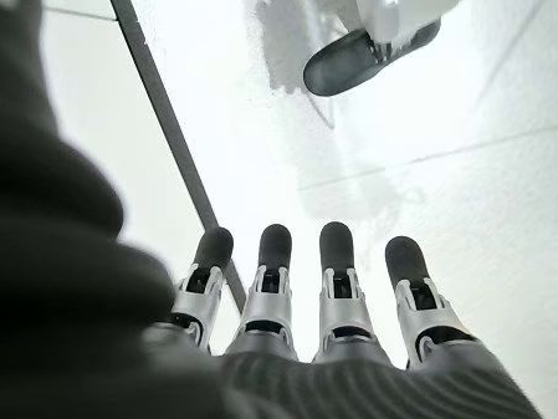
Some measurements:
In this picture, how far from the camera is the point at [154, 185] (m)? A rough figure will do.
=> 0.52 m
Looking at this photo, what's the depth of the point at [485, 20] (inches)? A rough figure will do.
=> 20 in
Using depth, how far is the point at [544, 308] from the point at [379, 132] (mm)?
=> 402 mm
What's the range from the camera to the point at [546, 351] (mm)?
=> 623 mm
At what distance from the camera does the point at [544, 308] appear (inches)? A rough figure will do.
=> 24 in
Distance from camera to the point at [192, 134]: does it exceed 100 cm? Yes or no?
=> no
